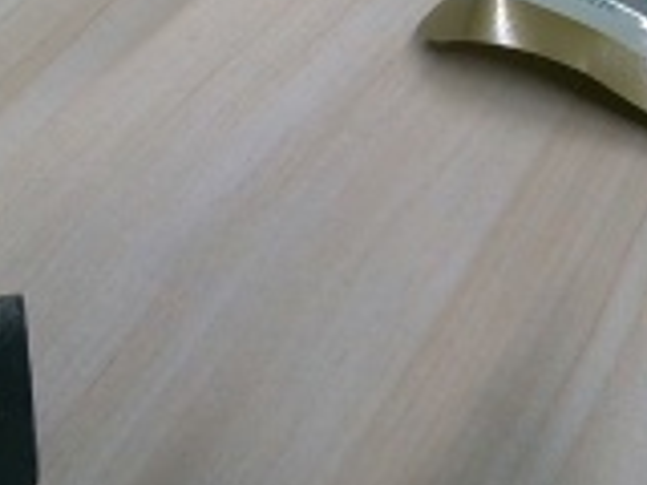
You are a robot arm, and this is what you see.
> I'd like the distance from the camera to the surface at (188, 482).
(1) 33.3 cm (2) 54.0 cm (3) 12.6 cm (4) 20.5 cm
(3) 12.6 cm
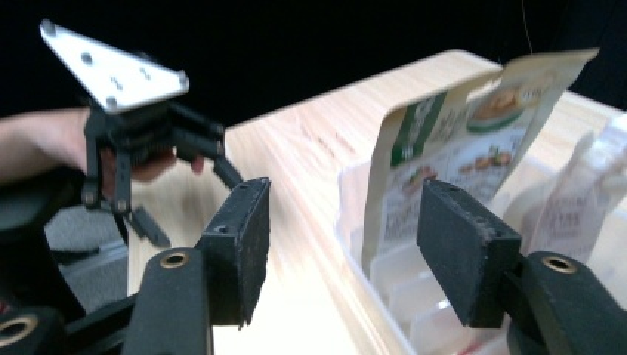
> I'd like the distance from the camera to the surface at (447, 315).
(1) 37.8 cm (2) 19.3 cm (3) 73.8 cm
(2) 19.3 cm
